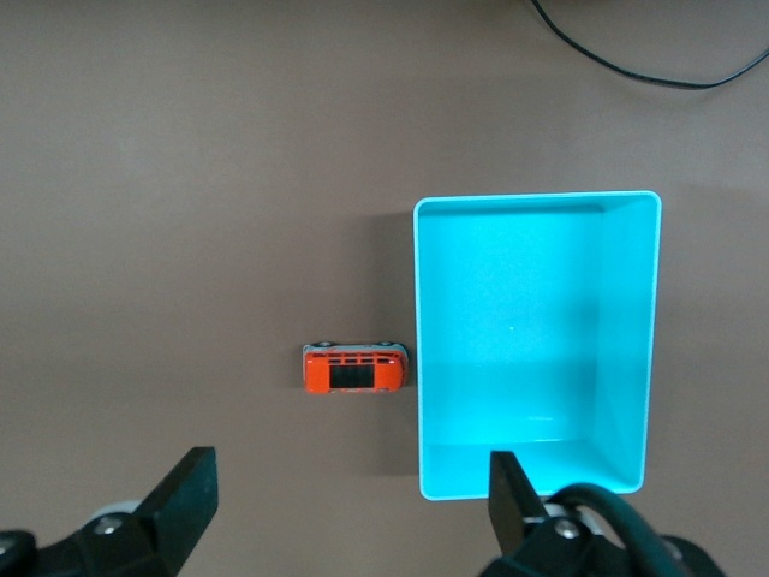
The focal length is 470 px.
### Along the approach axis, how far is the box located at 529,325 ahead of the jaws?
Estimated 402 mm.

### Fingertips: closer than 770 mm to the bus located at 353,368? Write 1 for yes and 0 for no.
1

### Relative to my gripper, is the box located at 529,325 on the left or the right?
My answer: right.

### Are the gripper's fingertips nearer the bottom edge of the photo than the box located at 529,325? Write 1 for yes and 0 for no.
1.

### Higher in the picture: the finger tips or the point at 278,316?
The point at 278,316 is higher in the picture.

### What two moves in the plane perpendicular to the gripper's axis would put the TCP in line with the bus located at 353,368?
The gripper should go 23 mm left and 69 mm down.

